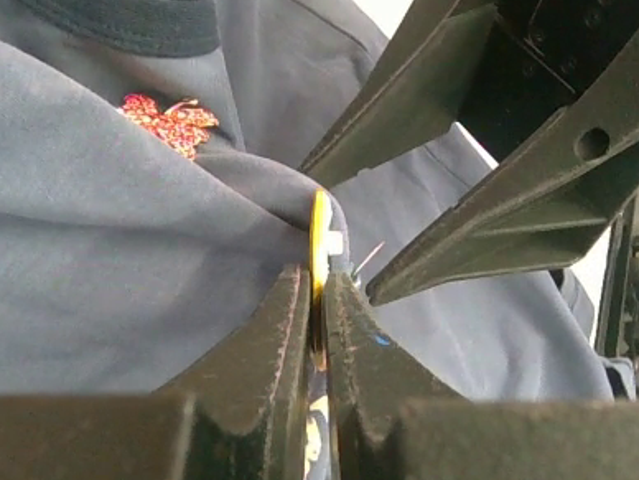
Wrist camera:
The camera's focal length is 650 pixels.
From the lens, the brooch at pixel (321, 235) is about 14.5 cm away.
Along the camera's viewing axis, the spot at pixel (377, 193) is 30.4 cm out.
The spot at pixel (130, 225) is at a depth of 15.8 cm.
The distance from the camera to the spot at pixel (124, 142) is 15.0 cm.
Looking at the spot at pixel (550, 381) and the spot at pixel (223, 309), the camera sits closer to the spot at pixel (223, 309).
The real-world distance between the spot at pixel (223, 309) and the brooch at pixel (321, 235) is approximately 4.5 cm.
